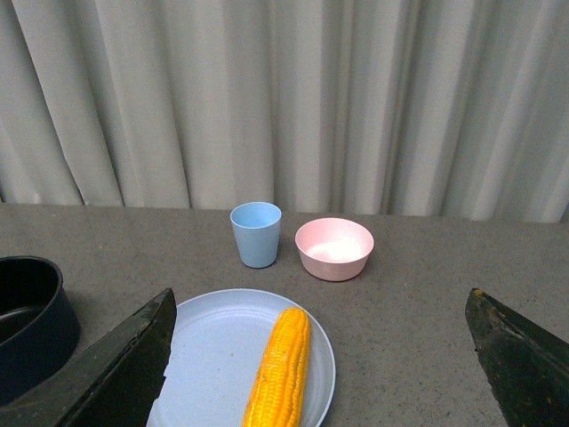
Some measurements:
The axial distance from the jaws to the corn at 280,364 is 151 mm.
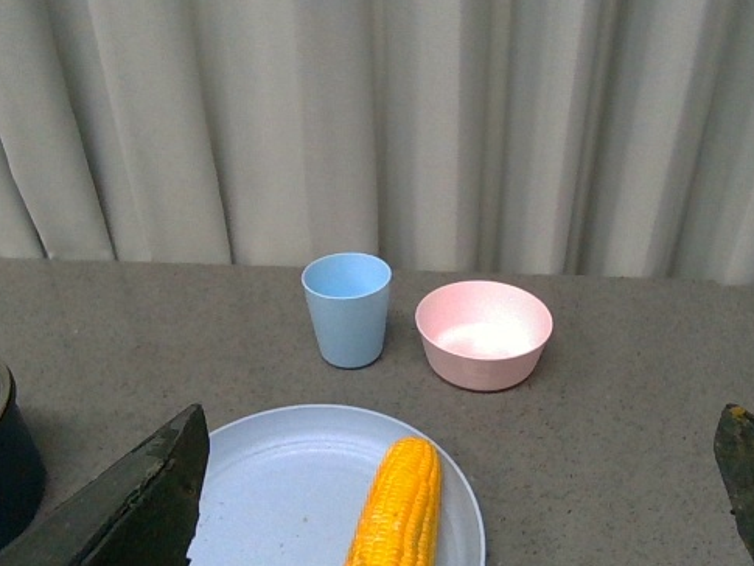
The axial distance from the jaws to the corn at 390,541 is 148 mm.
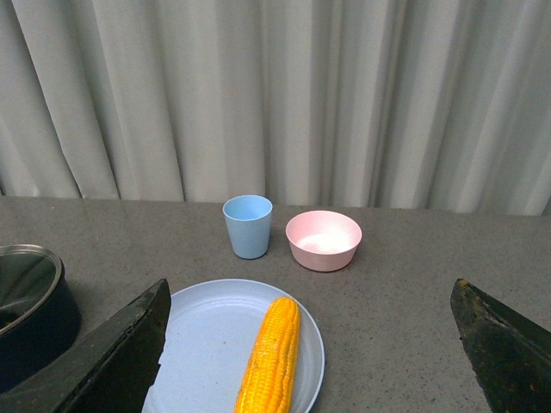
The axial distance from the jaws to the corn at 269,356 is 146 mm.
